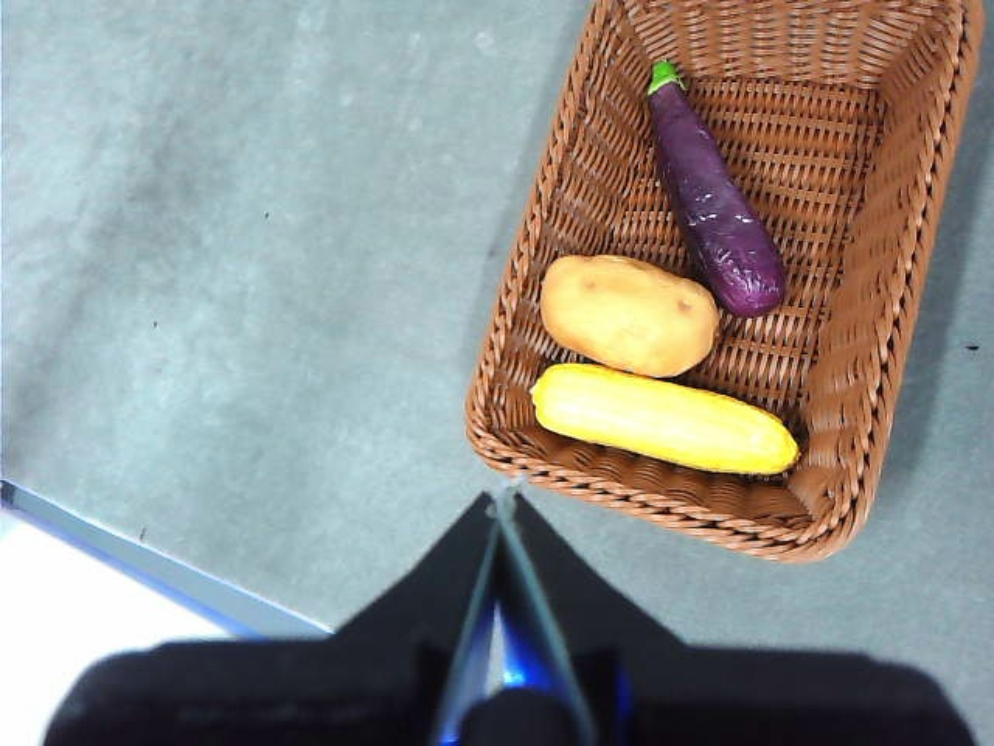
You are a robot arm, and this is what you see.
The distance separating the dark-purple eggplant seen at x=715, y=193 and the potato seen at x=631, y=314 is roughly 7.9 centimetres.
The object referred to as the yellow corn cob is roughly 13.3 centimetres long.
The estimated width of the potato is 5.4 centimetres.
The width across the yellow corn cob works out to 3.9 centimetres.
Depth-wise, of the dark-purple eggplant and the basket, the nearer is the basket.
